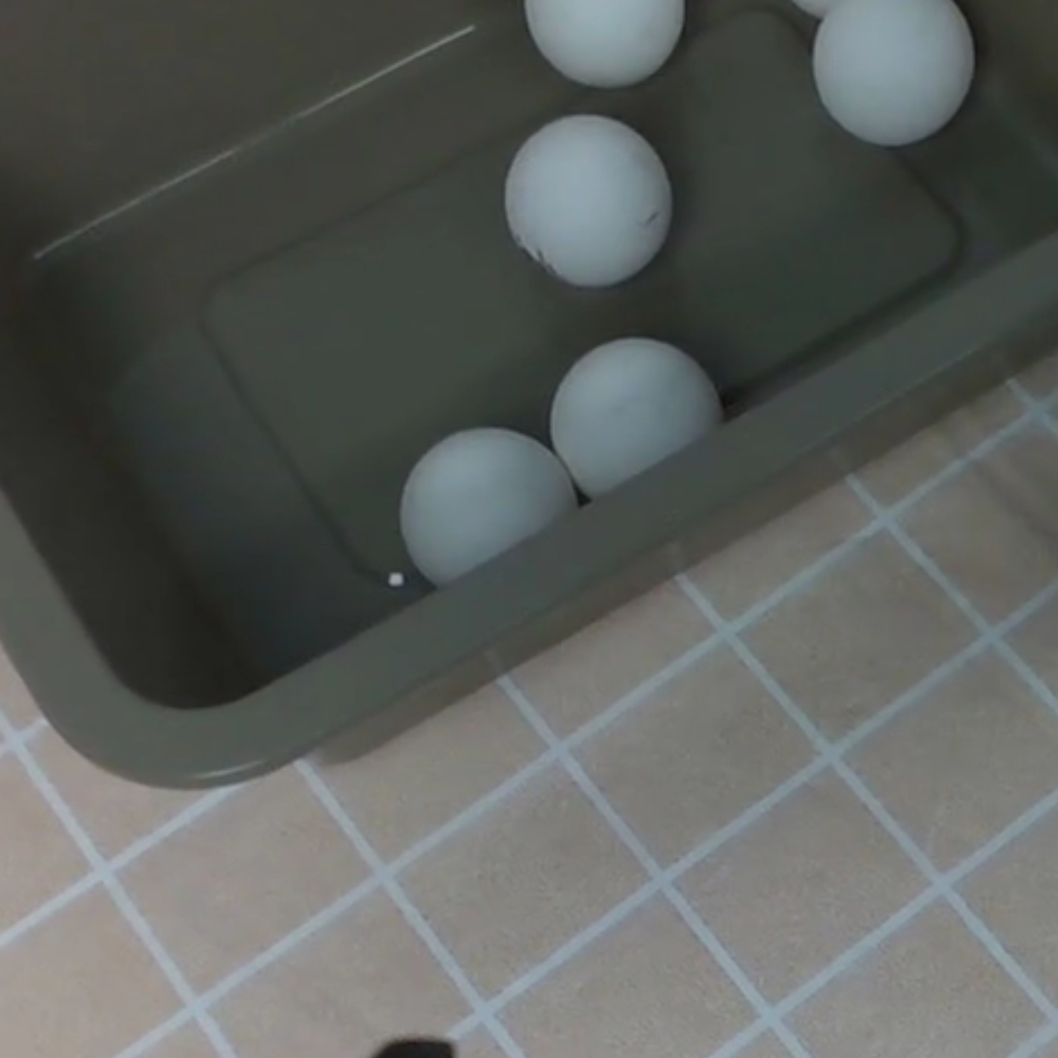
Q: The ball seen at (591, 205) width?
A: About 4.0 centimeters.
Q: Find the distance between the ball seen at (591, 205) and the camera.
A: Approximately 47.6 centimeters.
